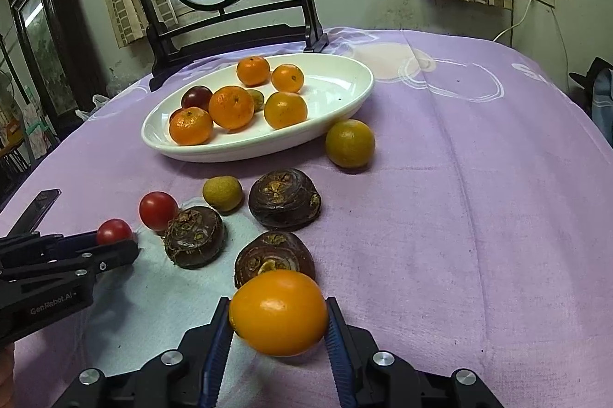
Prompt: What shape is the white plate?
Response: The white plate is oval.

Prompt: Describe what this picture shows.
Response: Black robot grippers are at a table with a purple cloth, where orange, red and greenish round fruits and some dark brown round items sit on and around a white plate.

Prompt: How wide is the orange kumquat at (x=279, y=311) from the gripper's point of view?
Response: About 0.036m

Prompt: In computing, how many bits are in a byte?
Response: Eight bits

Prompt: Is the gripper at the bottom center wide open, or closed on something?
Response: Closed on an orange fruit

